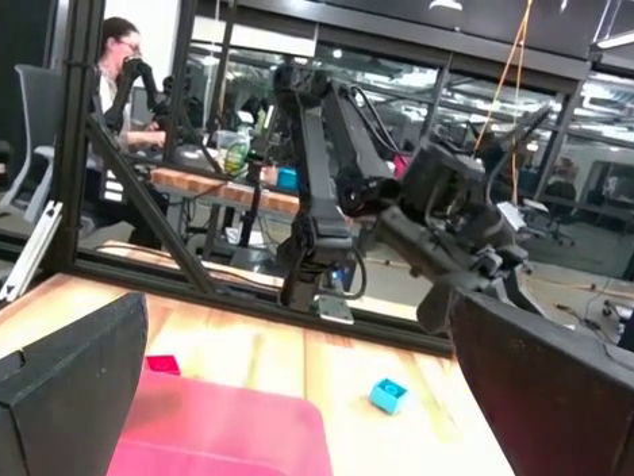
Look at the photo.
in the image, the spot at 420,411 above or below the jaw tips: Below.
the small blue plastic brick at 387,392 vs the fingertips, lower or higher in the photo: Lower.
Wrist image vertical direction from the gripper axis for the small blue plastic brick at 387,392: Down.
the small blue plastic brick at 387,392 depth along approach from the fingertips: 31 cm.
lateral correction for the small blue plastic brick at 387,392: Right 12 cm.
